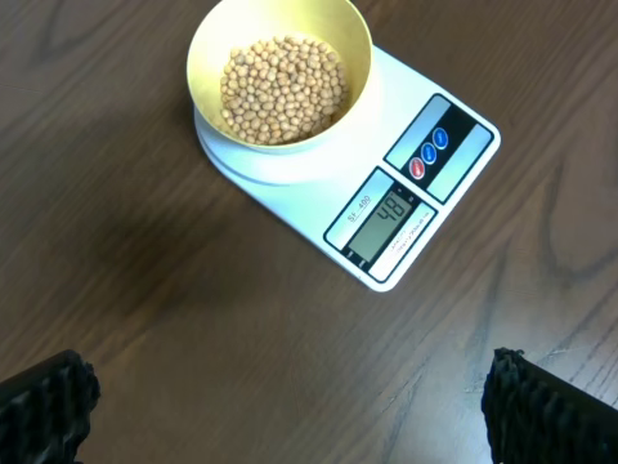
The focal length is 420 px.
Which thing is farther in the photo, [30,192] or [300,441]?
[30,192]

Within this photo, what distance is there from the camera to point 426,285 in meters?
0.308

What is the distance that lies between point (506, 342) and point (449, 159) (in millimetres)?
135

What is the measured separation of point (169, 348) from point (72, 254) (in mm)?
114

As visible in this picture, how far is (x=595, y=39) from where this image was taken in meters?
0.339

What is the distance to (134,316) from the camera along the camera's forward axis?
12.53 inches

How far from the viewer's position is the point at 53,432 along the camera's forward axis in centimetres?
7.9

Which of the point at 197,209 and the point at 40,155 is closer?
the point at 197,209

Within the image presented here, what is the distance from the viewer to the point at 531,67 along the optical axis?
33.8cm

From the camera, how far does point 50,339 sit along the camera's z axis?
0.319 metres

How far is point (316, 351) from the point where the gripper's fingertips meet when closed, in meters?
0.215

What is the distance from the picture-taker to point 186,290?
0.320 metres

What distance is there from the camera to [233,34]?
0.291m

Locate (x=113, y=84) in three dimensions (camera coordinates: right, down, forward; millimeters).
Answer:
(-174, -131, 364)

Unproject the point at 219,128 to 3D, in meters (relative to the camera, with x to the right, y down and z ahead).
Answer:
(-0.059, -0.068, 0.271)

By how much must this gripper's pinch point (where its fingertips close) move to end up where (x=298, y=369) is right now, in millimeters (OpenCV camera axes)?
(-3, 65, 207)

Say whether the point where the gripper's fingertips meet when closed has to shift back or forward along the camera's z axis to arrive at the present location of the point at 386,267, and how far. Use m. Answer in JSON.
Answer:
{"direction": "forward", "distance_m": 0.202}

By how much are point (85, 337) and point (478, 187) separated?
32.3 centimetres

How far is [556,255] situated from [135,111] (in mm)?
354

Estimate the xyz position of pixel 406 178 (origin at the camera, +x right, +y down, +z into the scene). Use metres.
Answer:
(0.070, -0.039, 0.307)

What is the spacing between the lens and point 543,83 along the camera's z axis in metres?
0.335

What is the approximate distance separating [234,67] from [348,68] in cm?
8.1

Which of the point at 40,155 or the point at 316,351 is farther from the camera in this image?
the point at 40,155

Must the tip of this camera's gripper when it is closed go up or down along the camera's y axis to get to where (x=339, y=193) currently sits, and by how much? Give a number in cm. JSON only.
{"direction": "up", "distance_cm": 6.1}

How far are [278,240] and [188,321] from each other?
0.092m

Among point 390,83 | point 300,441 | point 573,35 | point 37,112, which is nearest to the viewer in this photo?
point 300,441

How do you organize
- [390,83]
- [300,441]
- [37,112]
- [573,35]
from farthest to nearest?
[37,112], [573,35], [390,83], [300,441]
